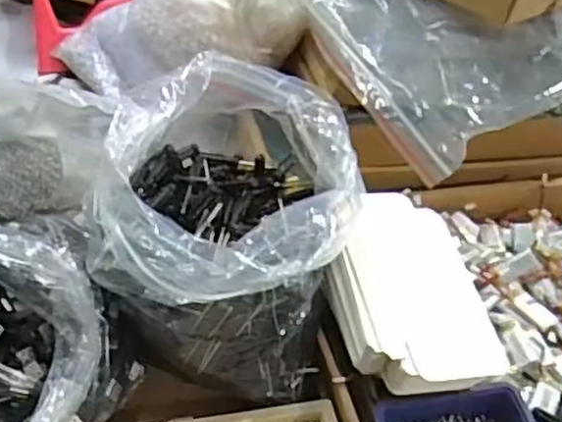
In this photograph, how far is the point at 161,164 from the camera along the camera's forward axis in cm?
60.1

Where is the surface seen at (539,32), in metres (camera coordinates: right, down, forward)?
(0.246, -0.170, 0.686)

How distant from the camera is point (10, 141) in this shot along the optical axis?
0.65m

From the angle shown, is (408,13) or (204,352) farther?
(408,13)

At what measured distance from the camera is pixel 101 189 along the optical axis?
1.582ft

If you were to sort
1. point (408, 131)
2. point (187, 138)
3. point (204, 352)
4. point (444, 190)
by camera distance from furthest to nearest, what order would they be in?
point (187, 138)
point (444, 190)
point (408, 131)
point (204, 352)

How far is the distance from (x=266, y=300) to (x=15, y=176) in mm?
285

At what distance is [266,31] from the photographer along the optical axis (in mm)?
714

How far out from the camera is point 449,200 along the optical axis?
0.71 m

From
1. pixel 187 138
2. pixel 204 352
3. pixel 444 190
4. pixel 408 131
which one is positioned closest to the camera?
pixel 204 352

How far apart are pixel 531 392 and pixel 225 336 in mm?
271

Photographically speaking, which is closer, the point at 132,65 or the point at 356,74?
the point at 356,74

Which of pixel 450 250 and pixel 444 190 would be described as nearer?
pixel 450 250

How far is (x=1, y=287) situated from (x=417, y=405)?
0.35 meters

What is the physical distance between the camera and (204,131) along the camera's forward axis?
0.80 meters

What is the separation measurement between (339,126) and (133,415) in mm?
301

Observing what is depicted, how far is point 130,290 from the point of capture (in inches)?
19.67

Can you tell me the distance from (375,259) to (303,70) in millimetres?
290

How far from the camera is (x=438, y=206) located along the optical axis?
707 mm

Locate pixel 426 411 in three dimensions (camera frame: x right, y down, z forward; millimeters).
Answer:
(115, 161, 554)

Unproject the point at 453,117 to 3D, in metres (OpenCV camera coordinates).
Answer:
(0.155, -0.085, 0.640)

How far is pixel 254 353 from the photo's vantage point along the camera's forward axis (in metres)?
0.52

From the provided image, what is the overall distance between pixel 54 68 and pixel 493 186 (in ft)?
1.74
